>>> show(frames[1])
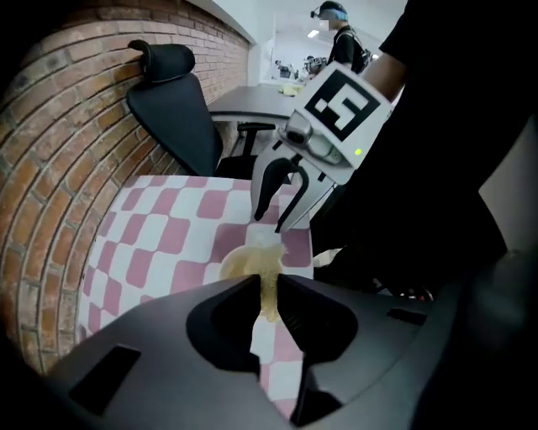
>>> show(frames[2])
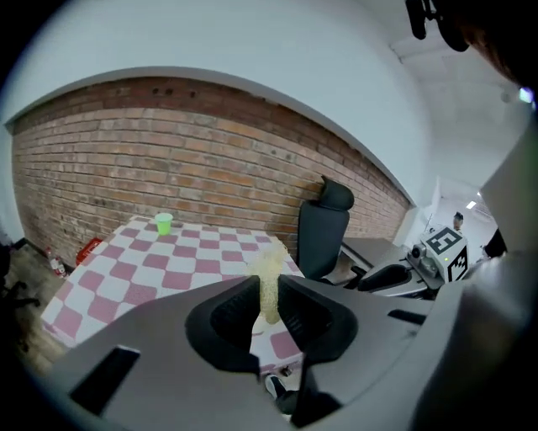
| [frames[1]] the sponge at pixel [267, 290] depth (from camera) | 4.0 in. |
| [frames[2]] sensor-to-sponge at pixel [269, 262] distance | 4.5 in. |
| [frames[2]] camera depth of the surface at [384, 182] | 40.6 in. |
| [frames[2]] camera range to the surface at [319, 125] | 24.8 in. |
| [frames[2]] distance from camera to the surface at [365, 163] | 33.5 in. |
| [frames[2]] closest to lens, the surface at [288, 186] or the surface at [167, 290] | The surface at [167, 290]. |
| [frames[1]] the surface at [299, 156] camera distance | 6.0 in. |
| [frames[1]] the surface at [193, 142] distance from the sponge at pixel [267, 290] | 22.6 in. |
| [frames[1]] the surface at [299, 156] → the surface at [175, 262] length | 11.7 in. |
